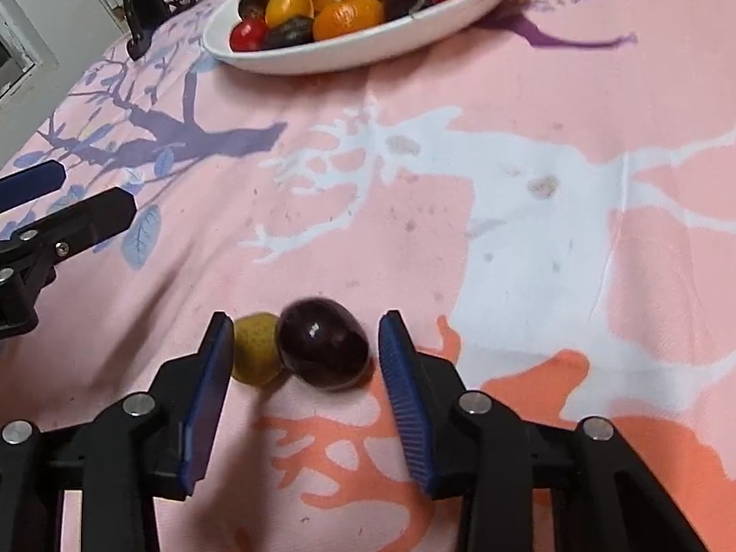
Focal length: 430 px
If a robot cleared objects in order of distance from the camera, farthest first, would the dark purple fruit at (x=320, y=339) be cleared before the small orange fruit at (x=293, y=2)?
no

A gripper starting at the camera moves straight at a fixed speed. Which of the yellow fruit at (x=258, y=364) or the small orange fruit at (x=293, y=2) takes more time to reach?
the small orange fruit

